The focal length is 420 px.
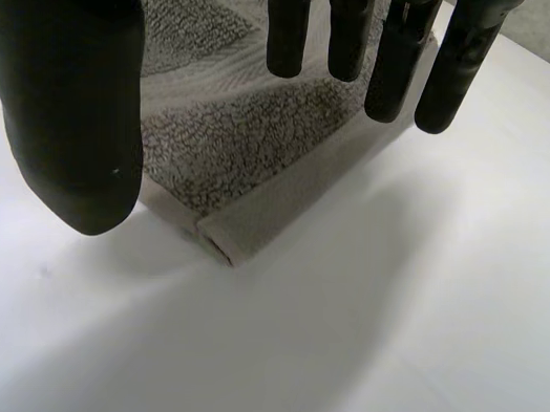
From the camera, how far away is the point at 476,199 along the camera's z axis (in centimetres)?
21.2

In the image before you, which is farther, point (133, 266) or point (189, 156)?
point (189, 156)

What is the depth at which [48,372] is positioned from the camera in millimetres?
98

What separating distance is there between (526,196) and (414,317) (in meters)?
0.135

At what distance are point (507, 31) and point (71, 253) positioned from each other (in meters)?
0.608

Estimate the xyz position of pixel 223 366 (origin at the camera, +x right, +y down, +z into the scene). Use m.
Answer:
(-0.014, 0.043, 0.113)

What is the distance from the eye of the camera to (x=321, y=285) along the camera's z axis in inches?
5.58

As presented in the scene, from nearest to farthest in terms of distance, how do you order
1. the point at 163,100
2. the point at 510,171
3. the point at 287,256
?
the point at 287,256 < the point at 163,100 < the point at 510,171

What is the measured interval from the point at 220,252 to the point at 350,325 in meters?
0.048

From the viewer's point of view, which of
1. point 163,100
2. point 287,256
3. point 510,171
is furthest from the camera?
point 510,171

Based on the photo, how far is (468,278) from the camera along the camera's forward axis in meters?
0.169

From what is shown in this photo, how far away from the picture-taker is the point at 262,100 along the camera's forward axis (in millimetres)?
188

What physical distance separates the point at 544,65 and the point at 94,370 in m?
0.589

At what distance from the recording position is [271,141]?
180mm

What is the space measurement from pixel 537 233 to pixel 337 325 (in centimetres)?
14.0

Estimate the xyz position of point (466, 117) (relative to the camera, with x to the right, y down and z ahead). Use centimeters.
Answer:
(13.2, -6.1, 28.0)

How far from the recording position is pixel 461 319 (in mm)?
152

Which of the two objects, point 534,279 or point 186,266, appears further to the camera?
point 534,279

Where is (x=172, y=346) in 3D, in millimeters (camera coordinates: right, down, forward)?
(-27, 37, 111)

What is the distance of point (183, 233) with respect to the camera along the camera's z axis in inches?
5.39

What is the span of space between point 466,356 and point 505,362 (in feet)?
0.054

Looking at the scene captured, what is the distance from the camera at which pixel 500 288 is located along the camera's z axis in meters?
0.171

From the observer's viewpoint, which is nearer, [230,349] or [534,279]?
[230,349]
